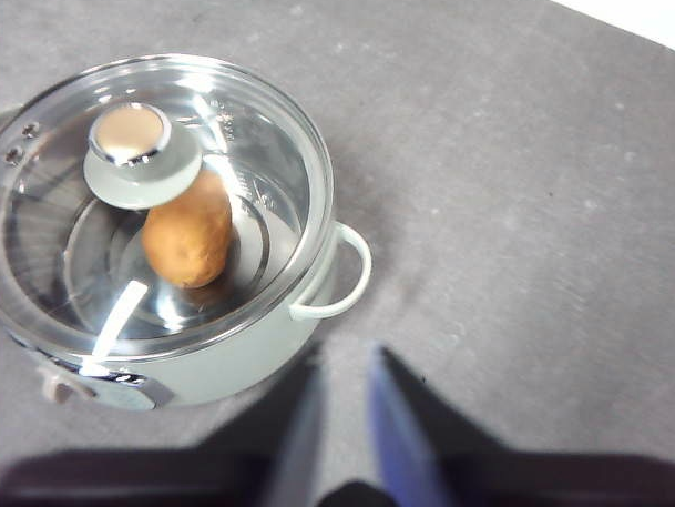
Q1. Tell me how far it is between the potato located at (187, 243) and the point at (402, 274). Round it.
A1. About 20cm apart.

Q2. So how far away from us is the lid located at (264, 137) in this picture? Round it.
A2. Roughly 39cm.

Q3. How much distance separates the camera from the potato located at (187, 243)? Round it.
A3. Estimated at 36cm.

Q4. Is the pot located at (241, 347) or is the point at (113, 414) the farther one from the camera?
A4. the point at (113, 414)

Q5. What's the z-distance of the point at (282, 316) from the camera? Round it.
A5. Close to 32cm.

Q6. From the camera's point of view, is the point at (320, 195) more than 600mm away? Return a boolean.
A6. false

